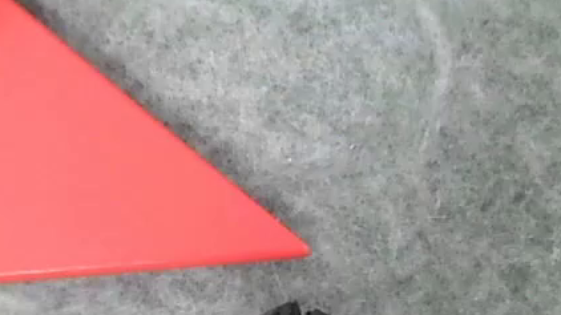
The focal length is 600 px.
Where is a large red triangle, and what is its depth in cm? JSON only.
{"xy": [83, 174], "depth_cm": 12.4}
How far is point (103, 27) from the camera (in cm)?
13.9
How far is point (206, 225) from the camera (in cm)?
12.6
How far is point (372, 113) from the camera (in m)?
0.144
